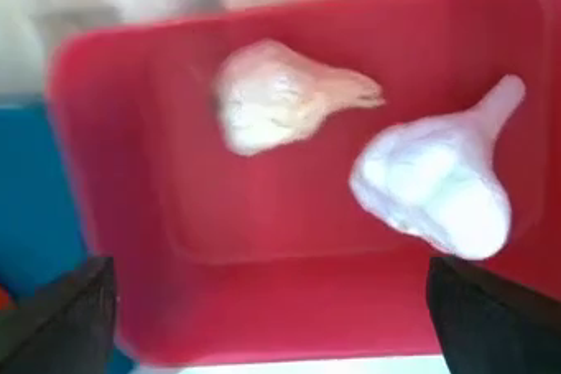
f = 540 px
> Would a ruler show the garlic at (282, 91) as wider than 0.9 inches?
yes
